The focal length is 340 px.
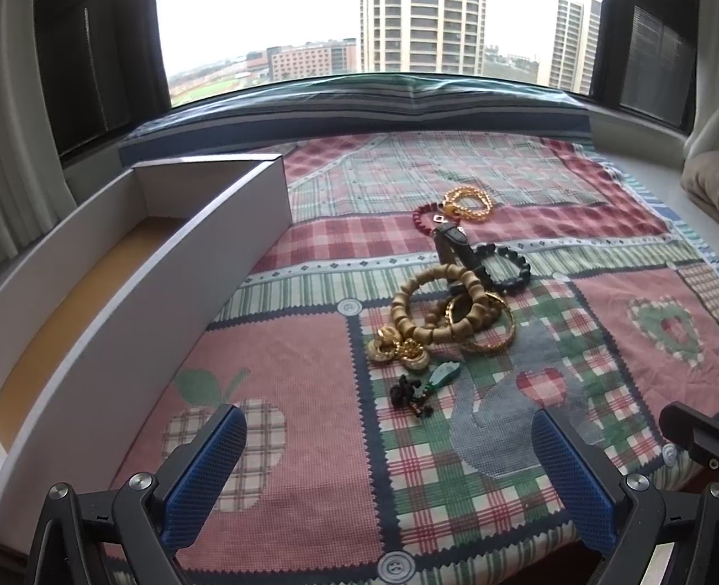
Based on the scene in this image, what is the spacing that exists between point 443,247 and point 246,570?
33.0 cm

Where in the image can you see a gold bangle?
[492, 327]

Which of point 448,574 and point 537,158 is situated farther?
point 537,158

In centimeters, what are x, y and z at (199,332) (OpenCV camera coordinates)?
(-16.1, 3.7, 31.2)

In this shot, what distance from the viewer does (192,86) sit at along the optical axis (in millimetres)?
701

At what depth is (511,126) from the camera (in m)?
0.71

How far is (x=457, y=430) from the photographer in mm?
230

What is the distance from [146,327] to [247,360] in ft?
0.32

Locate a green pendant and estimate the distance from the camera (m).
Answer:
(443, 374), 0.270 m

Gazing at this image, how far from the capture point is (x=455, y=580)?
0.15 m

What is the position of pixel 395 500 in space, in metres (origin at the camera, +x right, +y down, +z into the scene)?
(0.021, 0.135, 0.192)

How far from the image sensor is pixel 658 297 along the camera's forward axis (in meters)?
0.32

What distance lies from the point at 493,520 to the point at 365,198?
0.44 meters

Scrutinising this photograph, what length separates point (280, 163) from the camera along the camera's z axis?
39.3 centimetres

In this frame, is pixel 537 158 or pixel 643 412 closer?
pixel 643 412

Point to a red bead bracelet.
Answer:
(423, 219)

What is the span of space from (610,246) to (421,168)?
0.34 meters

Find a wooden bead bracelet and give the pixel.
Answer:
[440, 305]

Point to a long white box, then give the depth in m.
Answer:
(131, 299), 0.224 m

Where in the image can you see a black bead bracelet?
[512, 266]

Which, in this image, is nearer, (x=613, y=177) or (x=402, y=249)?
(x=402, y=249)

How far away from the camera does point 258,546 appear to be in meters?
0.17

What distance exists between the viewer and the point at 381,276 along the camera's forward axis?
1.210ft
